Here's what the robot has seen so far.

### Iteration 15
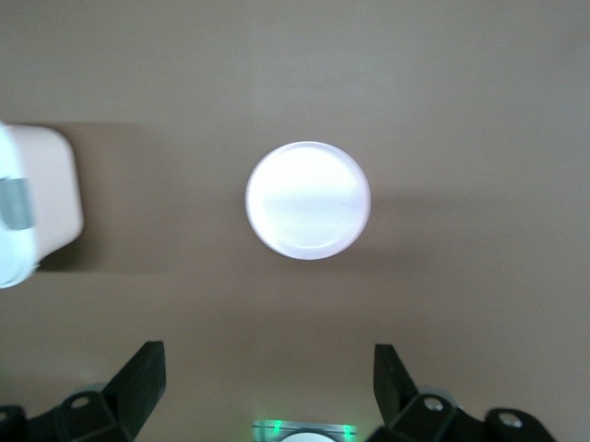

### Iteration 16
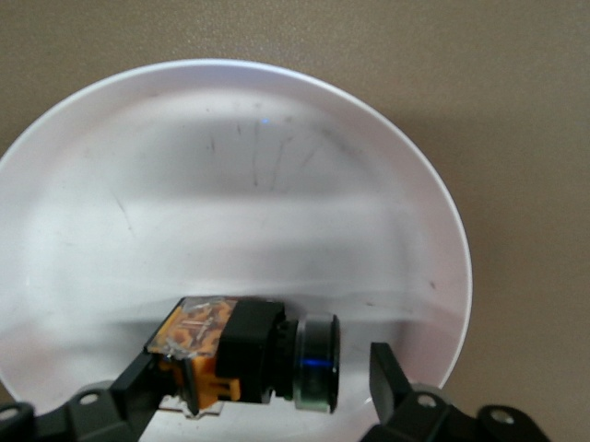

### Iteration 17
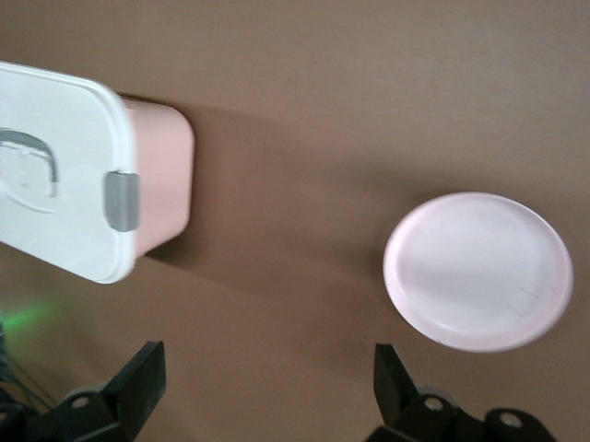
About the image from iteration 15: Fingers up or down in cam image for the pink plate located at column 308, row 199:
up
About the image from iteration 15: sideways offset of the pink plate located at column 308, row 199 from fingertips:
1.3 in to the right
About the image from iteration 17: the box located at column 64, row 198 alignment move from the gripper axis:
10.4 in to the left, 2.3 in up
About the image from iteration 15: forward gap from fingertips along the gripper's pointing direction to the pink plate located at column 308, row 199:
16.0 in
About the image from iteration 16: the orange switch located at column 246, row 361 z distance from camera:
4.7 in
